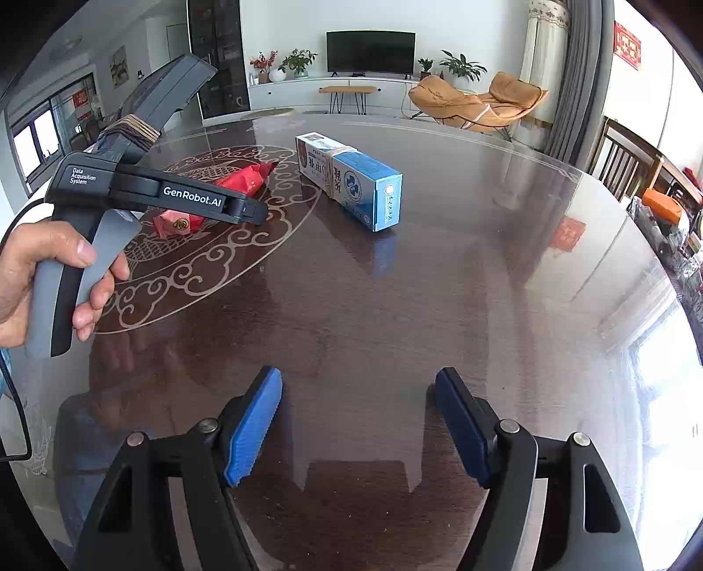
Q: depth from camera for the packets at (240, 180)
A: Approximately 20.2 cm.
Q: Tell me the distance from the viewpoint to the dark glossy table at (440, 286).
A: Approximately 16.2 cm.
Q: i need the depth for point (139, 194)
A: Approximately 10.0 cm.
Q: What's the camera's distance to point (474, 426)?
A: Approximately 7.4 cm.
